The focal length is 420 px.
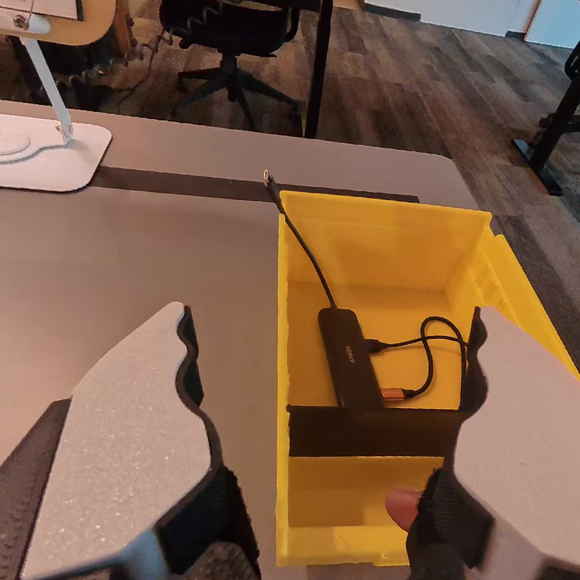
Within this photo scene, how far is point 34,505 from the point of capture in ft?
0.223

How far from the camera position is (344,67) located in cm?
305.4

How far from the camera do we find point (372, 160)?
27.03 inches

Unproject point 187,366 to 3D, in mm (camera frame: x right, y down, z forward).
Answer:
(-23, 18, 99)

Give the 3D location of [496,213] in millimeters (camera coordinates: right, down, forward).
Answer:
(989, -359, 1941)

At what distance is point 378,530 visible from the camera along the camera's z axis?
23.9 cm

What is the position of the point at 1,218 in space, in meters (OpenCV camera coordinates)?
(-0.300, -0.072, 0.490)

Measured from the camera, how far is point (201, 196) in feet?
1.845

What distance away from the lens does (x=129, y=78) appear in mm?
2496

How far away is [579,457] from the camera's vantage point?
0.068m

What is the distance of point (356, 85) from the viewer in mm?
2848

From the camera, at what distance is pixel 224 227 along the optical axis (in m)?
0.523
